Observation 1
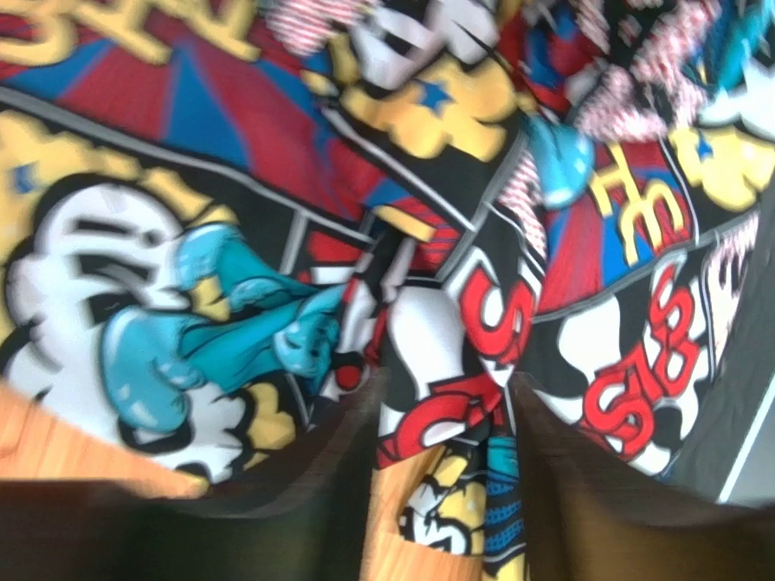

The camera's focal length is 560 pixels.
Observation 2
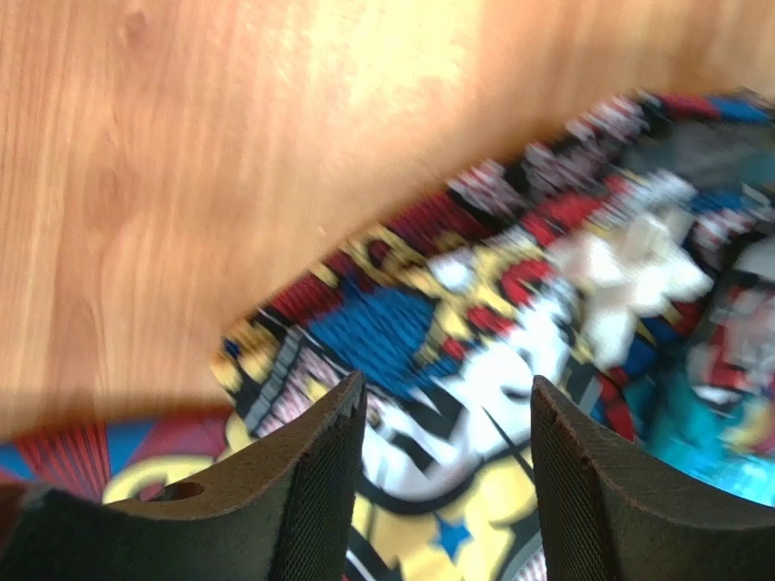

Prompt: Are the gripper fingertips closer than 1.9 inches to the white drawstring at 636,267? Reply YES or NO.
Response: NO

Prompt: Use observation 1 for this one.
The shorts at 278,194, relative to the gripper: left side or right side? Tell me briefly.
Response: The shorts at 278,194? left.

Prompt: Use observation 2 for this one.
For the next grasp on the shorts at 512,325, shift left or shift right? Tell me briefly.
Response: right

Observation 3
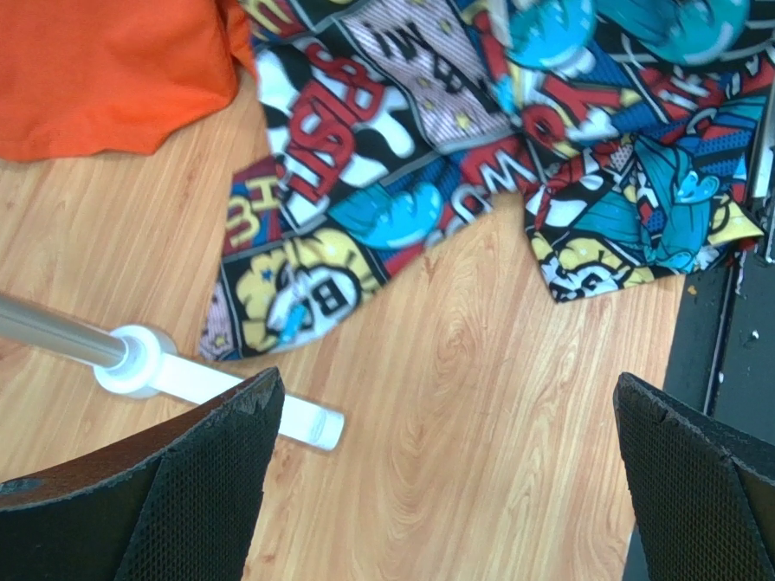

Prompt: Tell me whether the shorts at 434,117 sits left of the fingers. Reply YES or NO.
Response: YES

